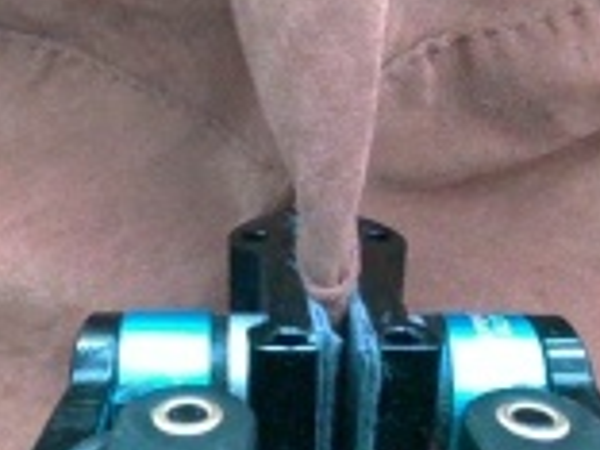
Measured in 3D, the distance from point column 386, row 301 to point column 444, row 375 is 1.3cm.
Measured in 3D, the distance from point column 521, row 332 to point column 217, row 221 is 6.8cm.
Measured in 3D, the distance from point column 571, row 432 to point column 355, row 321 is 2.6cm.
